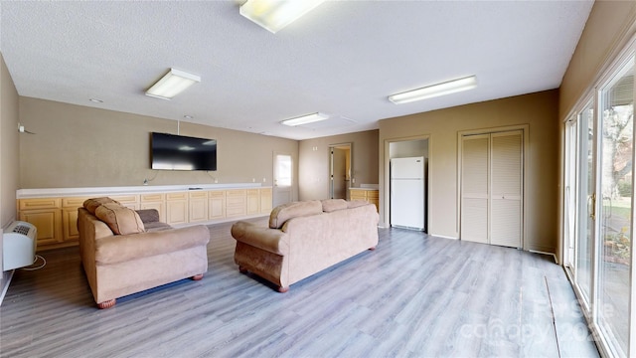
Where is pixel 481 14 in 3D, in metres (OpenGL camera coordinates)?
(1.31, 1.32, -1.96)

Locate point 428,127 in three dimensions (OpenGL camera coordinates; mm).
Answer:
(2182, 1008, -4820)

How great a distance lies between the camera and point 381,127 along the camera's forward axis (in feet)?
18.1

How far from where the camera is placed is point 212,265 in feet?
10.8

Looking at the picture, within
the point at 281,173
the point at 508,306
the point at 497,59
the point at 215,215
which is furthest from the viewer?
the point at 281,173

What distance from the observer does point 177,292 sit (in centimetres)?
254

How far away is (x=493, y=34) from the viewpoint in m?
2.24

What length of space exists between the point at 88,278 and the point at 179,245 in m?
1.02

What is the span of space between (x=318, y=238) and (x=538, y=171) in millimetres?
3625

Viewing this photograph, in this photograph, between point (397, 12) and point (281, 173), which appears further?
point (281, 173)

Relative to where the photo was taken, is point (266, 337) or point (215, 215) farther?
point (215, 215)

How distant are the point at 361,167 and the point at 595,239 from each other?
5.30 m

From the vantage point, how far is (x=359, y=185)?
7168mm

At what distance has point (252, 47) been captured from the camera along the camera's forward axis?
96.6 inches

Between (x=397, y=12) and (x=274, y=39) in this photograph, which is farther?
(x=274, y=39)

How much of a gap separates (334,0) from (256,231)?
7.35 ft

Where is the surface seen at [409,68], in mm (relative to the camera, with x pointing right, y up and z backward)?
(1096, 1321, -2918)

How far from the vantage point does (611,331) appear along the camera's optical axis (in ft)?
5.55

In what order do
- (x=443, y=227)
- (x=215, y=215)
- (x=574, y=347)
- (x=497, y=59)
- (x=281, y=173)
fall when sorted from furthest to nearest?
(x=281, y=173) → (x=215, y=215) → (x=443, y=227) → (x=497, y=59) → (x=574, y=347)

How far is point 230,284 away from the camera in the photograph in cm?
271

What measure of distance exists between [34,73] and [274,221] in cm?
355

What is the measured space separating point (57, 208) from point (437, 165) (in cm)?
665

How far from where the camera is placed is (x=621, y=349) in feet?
4.99
